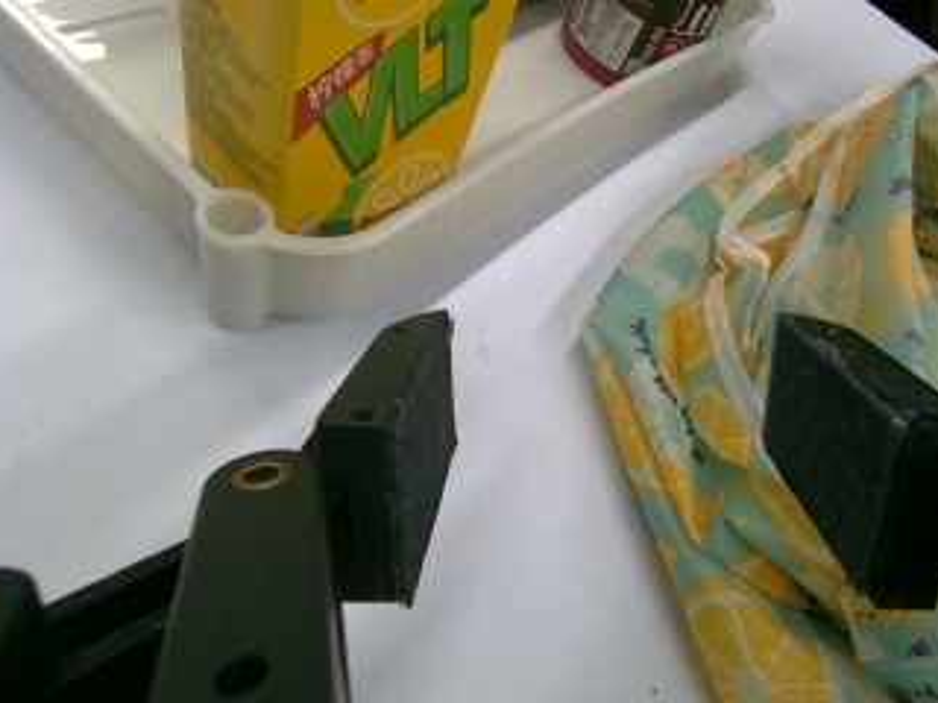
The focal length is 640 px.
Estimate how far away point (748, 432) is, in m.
0.168
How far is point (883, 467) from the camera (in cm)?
7.4
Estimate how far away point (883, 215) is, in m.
0.185
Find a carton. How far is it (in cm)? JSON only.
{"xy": [335, 83], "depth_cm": 13.5}
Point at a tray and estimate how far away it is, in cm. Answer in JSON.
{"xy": [121, 109], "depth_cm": 14.9}
